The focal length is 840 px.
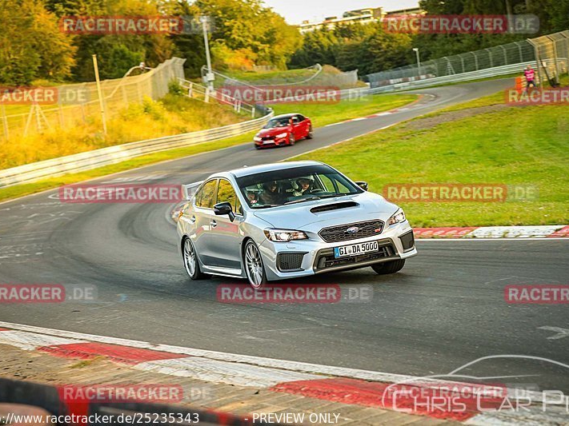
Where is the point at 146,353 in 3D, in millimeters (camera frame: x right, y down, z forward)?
(-1257, 1287, 7663)

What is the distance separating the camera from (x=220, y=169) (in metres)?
32.9

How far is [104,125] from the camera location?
147ft

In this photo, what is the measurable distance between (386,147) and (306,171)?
1940 cm

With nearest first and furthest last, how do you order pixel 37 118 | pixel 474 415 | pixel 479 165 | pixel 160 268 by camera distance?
pixel 474 415
pixel 160 268
pixel 479 165
pixel 37 118

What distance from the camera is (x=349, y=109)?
63.9m

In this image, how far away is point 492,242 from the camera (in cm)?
1270

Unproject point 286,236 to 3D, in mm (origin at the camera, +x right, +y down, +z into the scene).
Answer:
(19, 286, 9962)

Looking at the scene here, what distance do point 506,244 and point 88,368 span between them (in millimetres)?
7294

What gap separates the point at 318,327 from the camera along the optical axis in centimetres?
804

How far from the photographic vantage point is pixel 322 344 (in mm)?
7313

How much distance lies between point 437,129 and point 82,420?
29.7 m

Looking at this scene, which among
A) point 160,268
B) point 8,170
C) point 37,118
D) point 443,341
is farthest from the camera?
point 37,118

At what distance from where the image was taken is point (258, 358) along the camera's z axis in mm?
6992

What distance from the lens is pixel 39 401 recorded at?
4.19 metres

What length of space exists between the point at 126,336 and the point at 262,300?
1.81 meters

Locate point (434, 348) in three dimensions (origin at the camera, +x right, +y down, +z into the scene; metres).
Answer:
(1.20, 1.08, 6.66)

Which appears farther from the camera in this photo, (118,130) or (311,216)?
(118,130)

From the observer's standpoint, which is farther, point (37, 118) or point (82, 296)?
point (37, 118)

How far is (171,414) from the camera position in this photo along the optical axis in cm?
393

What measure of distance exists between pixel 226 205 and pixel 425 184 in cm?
1197

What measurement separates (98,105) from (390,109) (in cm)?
1854

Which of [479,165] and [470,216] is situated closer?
[470,216]
